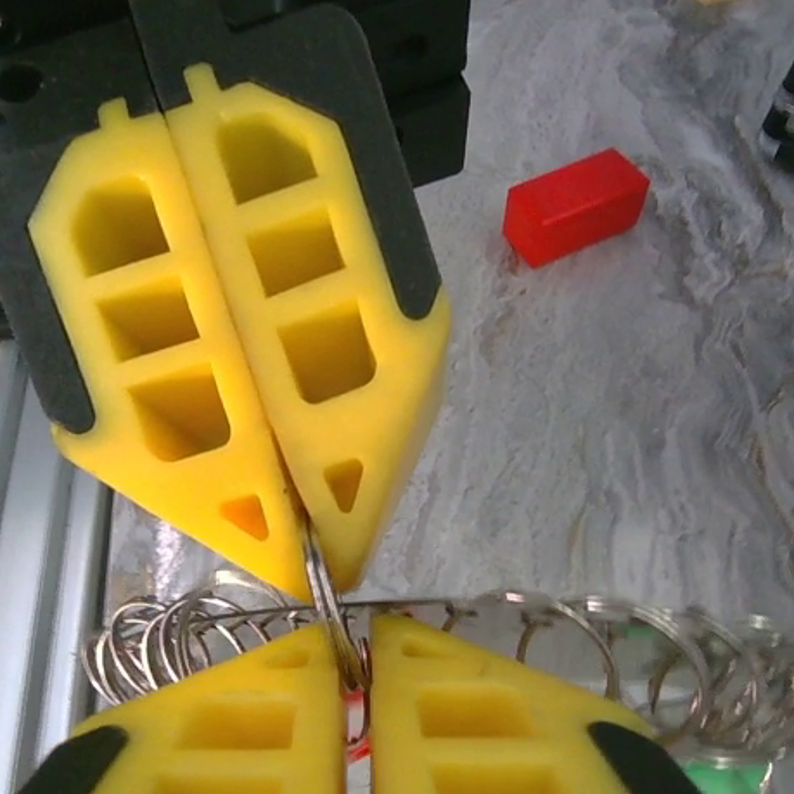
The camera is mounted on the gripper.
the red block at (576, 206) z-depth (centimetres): 30.6
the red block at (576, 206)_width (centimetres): 3.9
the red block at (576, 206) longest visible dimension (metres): 0.070
